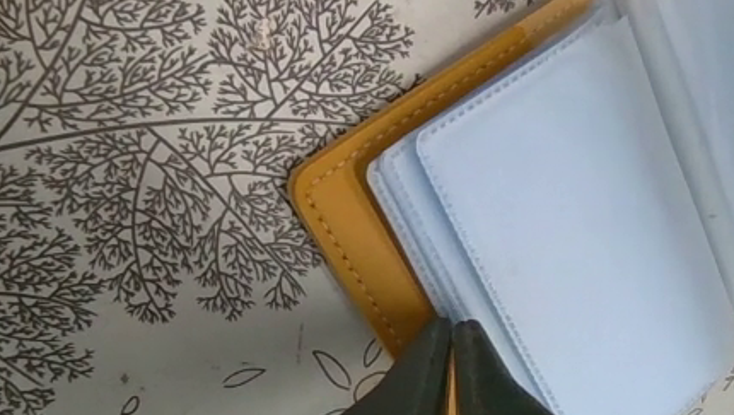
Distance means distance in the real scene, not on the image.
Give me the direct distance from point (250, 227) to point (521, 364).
2.5 inches.
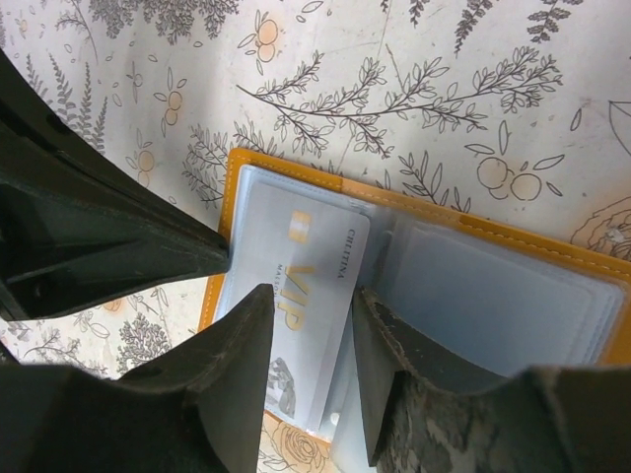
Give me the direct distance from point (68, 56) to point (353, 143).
8.0 inches.
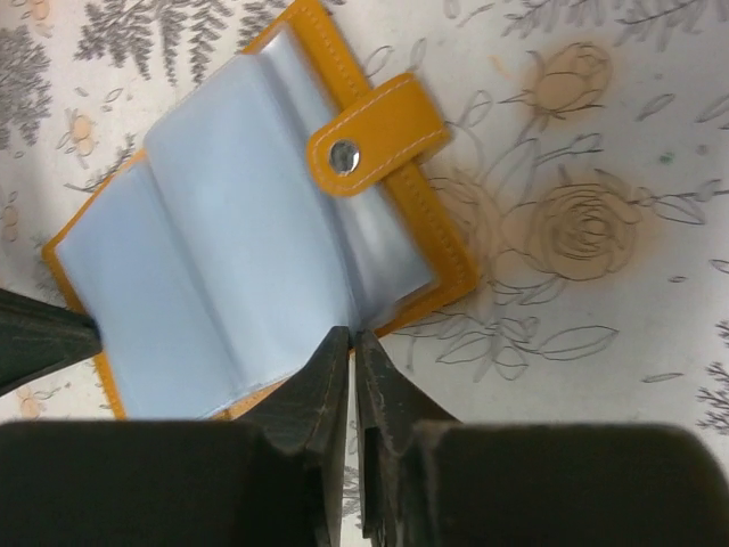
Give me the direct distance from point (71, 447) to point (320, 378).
2.8 inches.
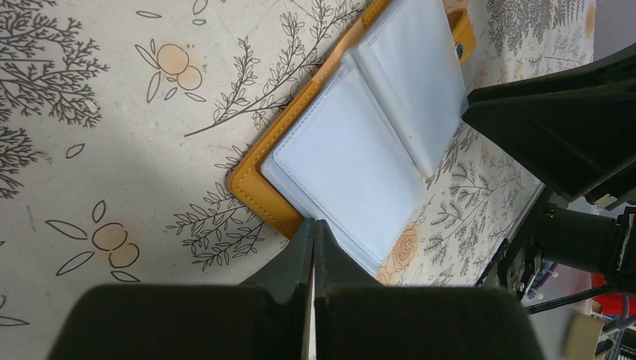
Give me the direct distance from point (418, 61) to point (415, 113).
1.1 inches.
